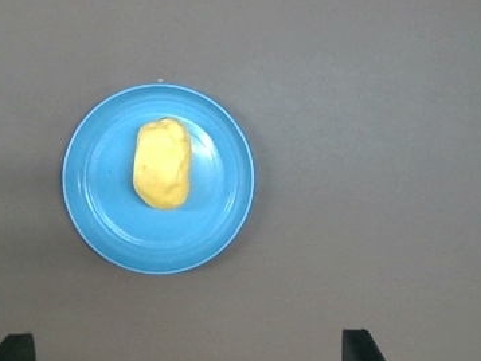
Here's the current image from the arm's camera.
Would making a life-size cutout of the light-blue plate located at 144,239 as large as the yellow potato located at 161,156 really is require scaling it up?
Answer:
no
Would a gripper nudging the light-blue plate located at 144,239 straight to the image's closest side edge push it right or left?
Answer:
left
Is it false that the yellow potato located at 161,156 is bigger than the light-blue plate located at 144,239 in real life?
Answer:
yes
